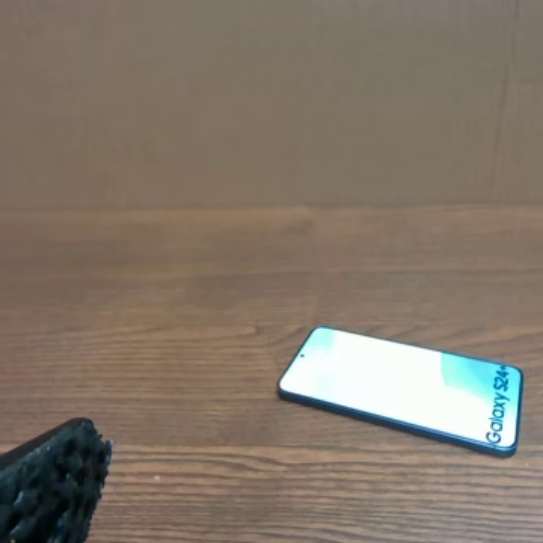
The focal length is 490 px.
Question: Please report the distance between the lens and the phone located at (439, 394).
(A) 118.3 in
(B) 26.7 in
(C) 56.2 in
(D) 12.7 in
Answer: D

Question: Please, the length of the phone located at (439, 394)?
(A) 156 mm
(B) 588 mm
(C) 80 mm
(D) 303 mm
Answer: A

